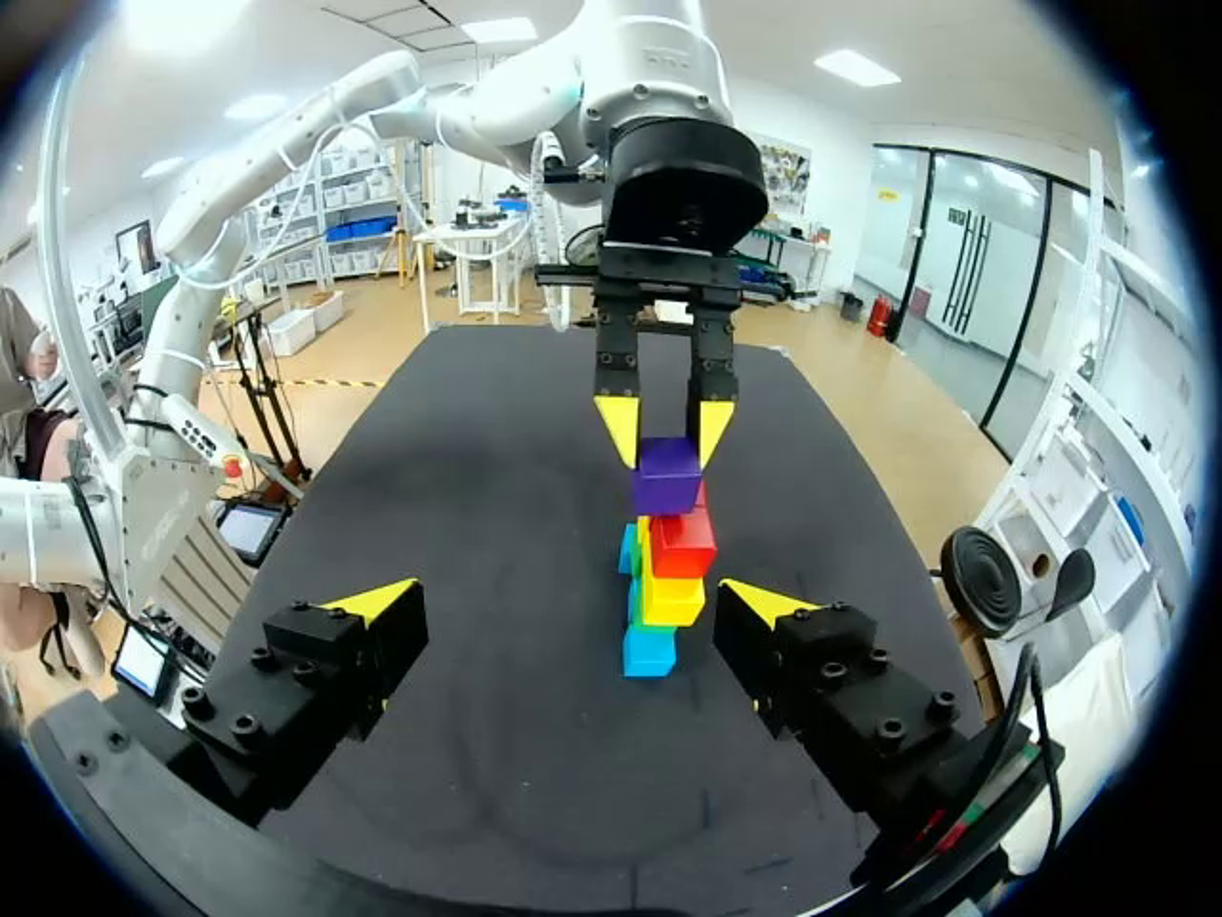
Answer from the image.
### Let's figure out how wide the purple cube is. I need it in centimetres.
3.3

